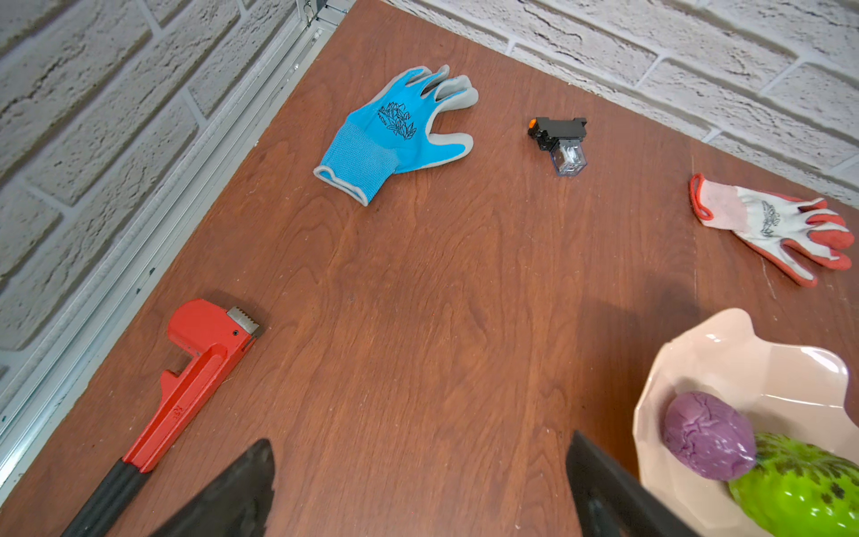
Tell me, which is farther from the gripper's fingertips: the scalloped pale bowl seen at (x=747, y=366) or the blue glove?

the scalloped pale bowl

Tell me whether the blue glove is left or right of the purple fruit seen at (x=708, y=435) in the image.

left

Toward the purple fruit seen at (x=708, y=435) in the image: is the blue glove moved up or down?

down

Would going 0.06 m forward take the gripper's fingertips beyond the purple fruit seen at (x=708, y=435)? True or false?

false

